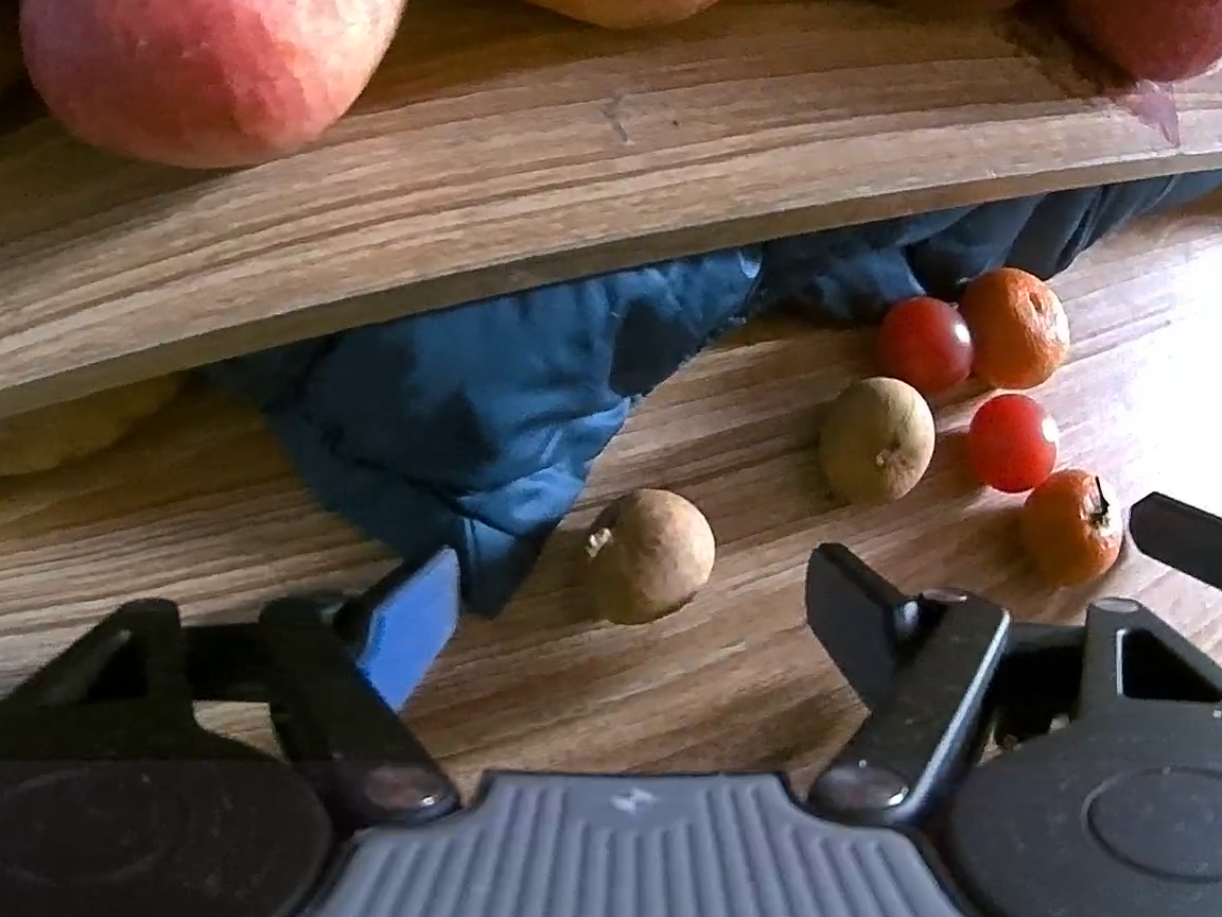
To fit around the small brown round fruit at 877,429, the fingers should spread 2.7 cm.
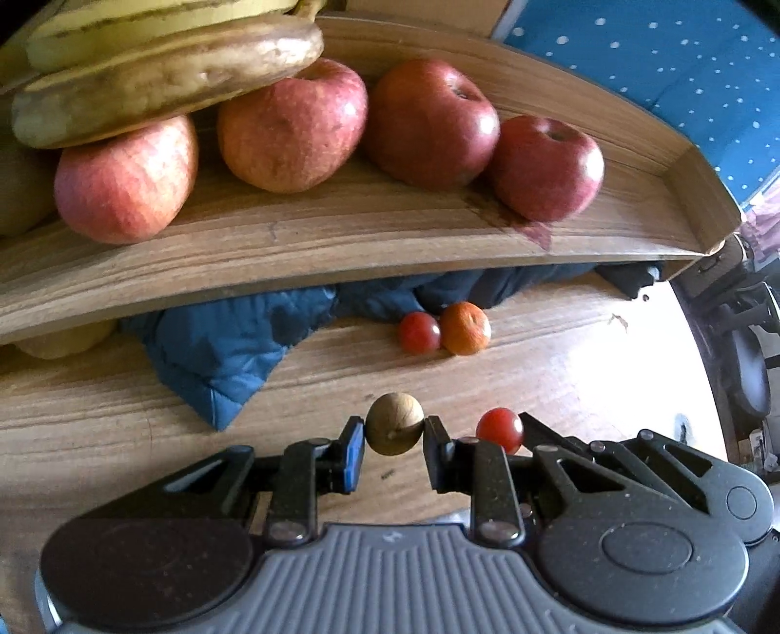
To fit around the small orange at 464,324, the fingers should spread 3.0 cm.
